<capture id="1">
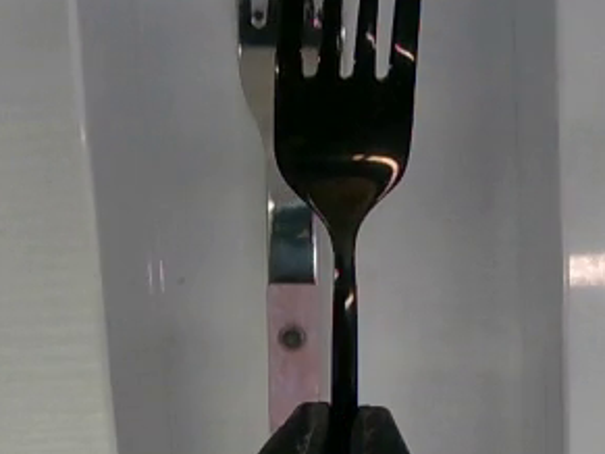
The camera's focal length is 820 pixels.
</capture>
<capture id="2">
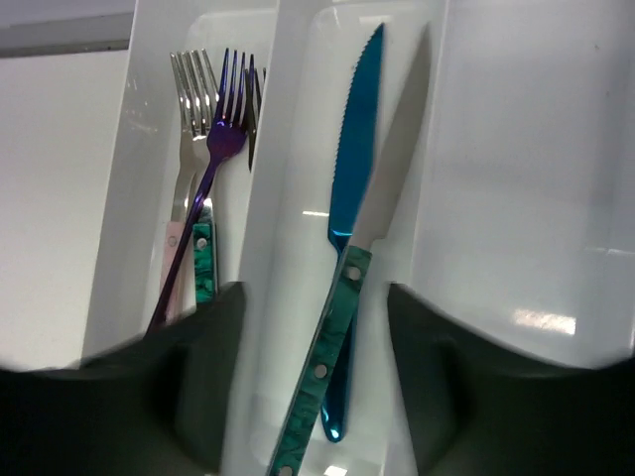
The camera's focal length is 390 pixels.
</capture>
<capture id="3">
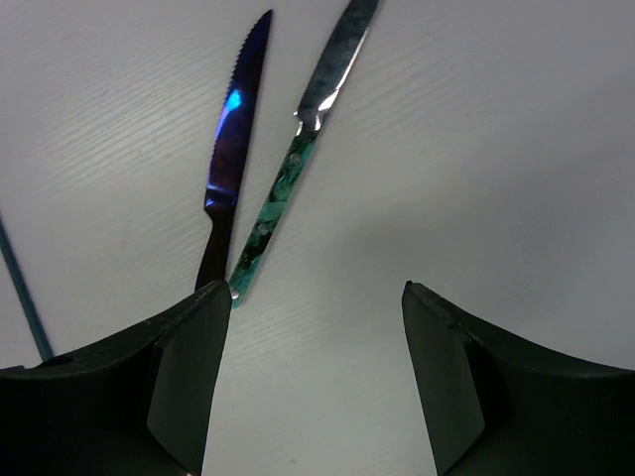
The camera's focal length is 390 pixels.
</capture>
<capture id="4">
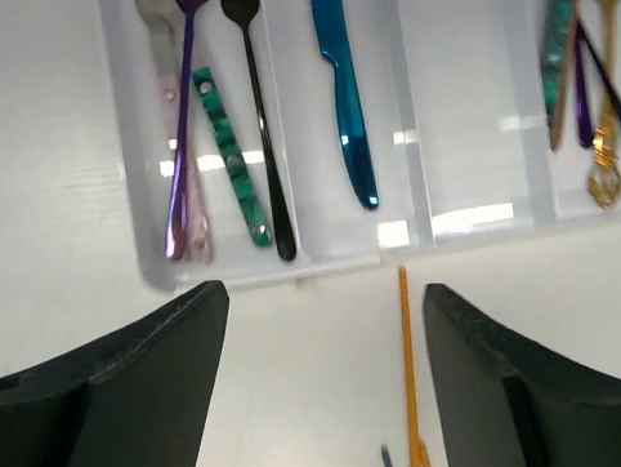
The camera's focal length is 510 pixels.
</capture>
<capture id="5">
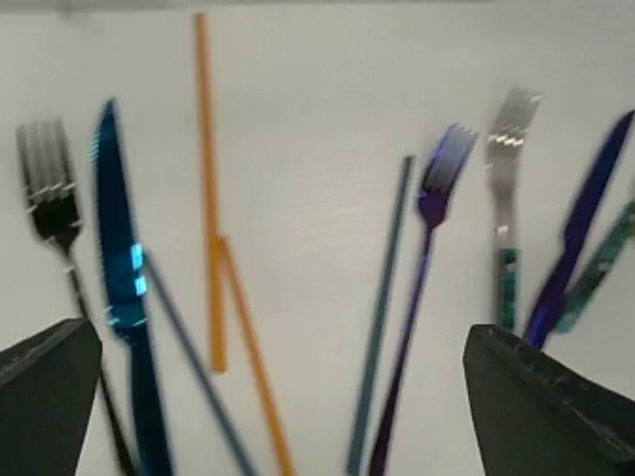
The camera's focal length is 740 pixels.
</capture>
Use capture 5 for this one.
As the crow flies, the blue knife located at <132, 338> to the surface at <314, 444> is 4.6 inches.
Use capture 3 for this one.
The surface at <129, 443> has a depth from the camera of 2.9 inches.
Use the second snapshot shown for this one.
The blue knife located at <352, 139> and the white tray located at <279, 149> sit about 1.6 inches from each other.
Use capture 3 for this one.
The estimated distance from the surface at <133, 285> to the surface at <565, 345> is 11.2 inches.
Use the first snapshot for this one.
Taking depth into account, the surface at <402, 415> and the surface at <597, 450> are 1.9 inches apart.
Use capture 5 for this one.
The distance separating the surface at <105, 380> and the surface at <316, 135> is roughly 6.8 inches.
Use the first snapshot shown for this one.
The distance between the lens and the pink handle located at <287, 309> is 7.4 inches.
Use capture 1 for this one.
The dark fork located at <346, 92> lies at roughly 6.0 inches from the camera.
